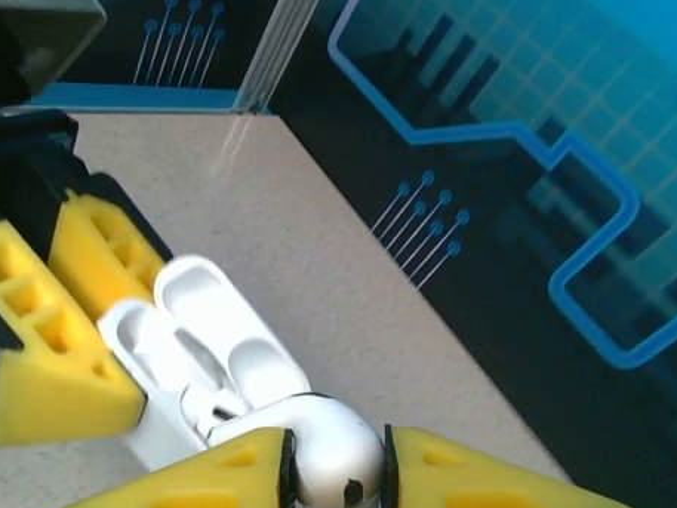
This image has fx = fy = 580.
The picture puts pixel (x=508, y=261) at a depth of 0.713 metres.
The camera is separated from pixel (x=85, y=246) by 0.174 metres.
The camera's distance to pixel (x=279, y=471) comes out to 0.075 metres.
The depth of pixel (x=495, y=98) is 0.695 metres.
